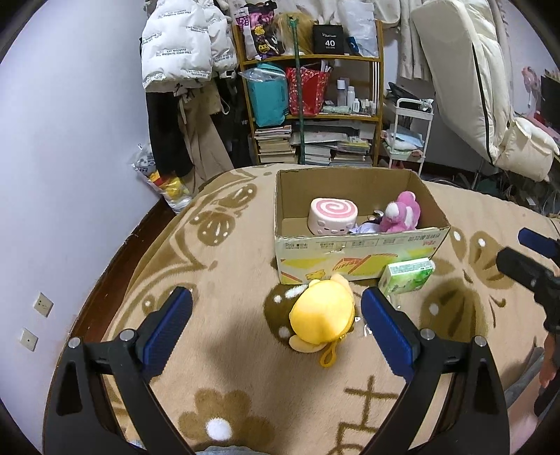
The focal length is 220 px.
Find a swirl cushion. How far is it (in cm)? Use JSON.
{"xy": [331, 217], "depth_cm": 32.9}
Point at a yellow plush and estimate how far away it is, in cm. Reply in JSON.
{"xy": [321, 316], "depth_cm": 24.7}
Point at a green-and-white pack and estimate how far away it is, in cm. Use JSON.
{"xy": [407, 275], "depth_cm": 25.2}
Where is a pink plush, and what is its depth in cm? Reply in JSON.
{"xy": [401, 215], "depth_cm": 24.9}
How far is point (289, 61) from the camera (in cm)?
81.3
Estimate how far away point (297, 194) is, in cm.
36.5
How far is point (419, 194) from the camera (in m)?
0.30
